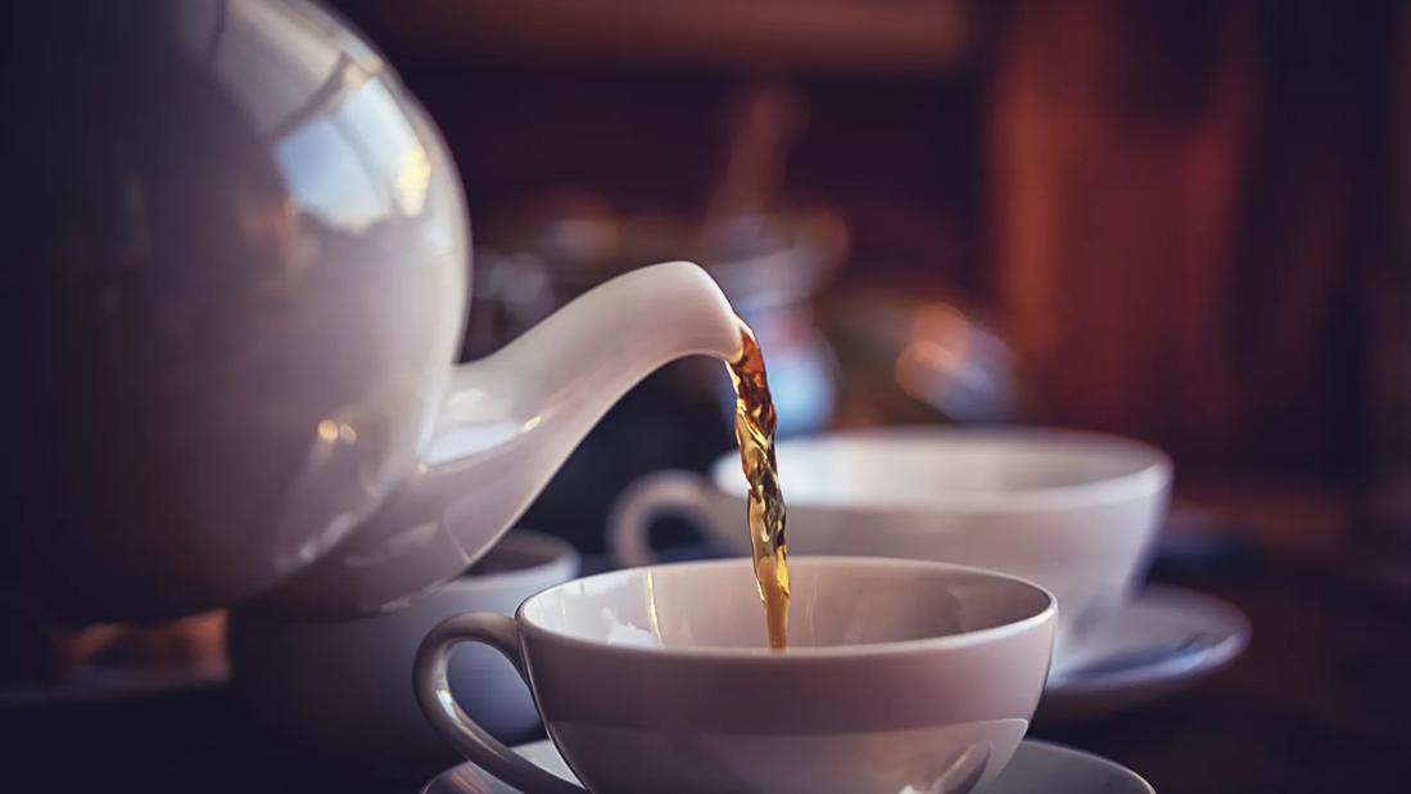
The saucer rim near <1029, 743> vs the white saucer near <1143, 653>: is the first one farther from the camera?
no
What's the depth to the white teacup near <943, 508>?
around 52.9 centimetres
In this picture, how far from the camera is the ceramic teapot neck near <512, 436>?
around 43.9 centimetres
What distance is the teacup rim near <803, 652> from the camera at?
around 37.8 centimetres
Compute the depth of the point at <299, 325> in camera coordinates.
around 39.6 centimetres
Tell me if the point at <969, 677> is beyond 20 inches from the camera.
no
